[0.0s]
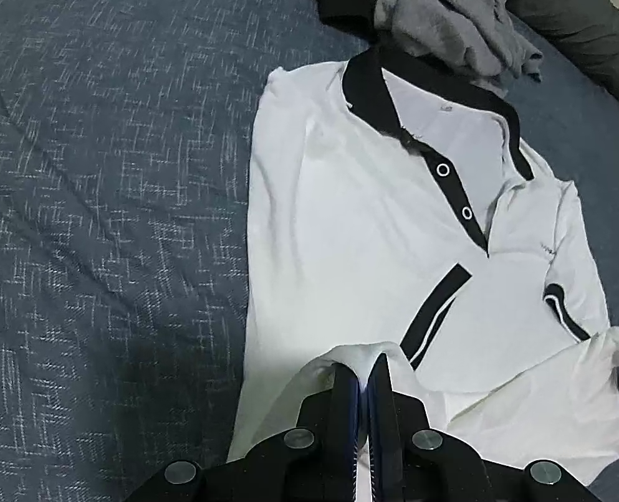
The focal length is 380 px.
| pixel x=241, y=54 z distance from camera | 27.8 cm |
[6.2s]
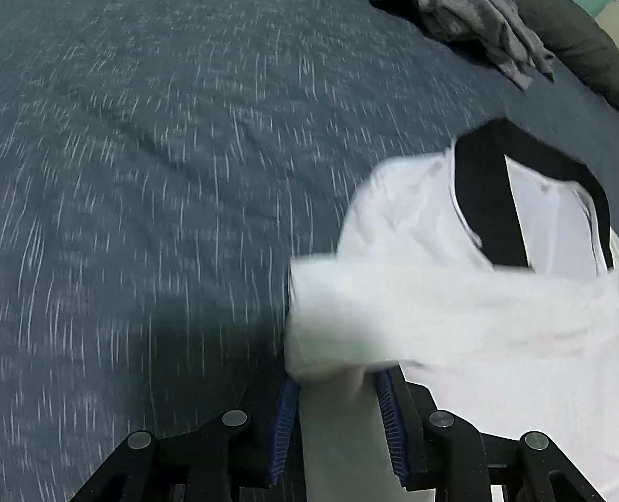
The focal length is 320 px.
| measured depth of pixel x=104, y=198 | 11.5 cm |
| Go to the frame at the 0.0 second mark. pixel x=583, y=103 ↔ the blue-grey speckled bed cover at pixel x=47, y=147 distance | 85.9 cm |
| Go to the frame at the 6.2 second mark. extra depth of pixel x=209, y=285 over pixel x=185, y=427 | 2.3 cm |
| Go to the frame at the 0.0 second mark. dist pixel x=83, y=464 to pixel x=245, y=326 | 11.8 cm |
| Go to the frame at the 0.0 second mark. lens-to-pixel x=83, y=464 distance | 14.3 cm |
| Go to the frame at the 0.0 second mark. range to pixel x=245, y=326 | 20.5 cm |
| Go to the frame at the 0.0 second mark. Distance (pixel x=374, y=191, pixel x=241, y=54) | 15.6 cm |
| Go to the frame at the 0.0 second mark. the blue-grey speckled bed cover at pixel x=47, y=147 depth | 19.3 cm |
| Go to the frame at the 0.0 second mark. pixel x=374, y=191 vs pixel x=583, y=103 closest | pixel x=374, y=191 |
